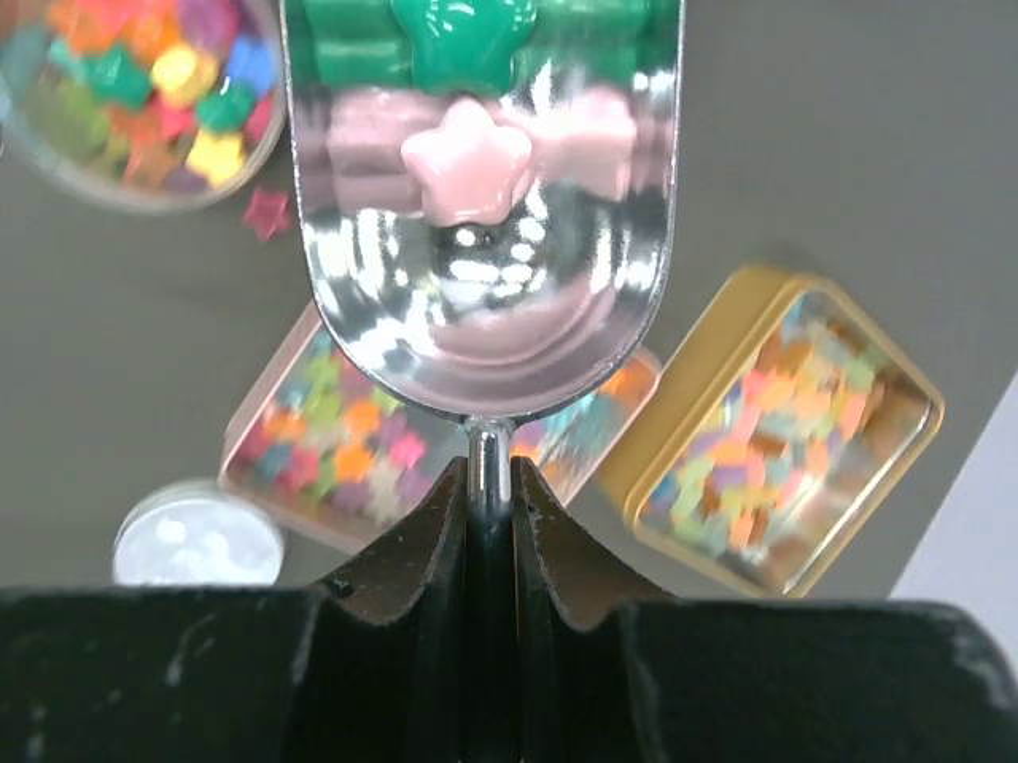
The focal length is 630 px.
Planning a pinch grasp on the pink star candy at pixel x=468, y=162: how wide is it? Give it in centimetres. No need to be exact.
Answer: The physical width of the pink star candy at pixel x=468, y=162 comes out to 2 cm.
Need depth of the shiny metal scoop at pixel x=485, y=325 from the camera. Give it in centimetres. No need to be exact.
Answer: The range from the camera to the shiny metal scoop at pixel x=485, y=325 is 11 cm.
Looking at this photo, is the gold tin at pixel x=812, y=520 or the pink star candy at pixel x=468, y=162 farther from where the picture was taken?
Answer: Between the gold tin at pixel x=812, y=520 and the pink star candy at pixel x=468, y=162, the greater distance from the camera belongs to the gold tin.
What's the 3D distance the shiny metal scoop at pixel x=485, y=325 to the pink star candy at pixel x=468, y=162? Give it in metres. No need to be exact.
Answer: A straight line from the shiny metal scoop at pixel x=485, y=325 to the pink star candy at pixel x=468, y=162 would be 0.03 m long.
